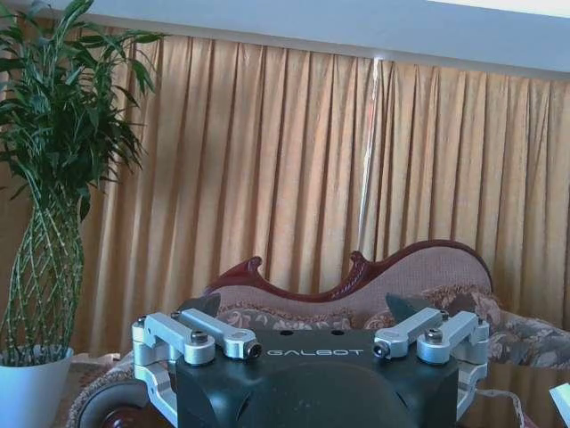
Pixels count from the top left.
The point at (111, 247) lies at roughly 240 cm from the camera.
Measured point to point, the point at (65, 183) and the point at (37, 107) are 36 cm apart.
Relative to the camera, the point at (61, 137) sits at a depth of 165 cm.
The distance from the camera to the point at (429, 104) is 262 cm.
The actual distance between the point at (42, 240) and the point at (483, 275) is close to 233 cm.
Comparing the point at (42, 240) with the point at (483, 275), the object at greater depth is the point at (483, 275).
The point at (37, 107) is at a depth of 161 cm.
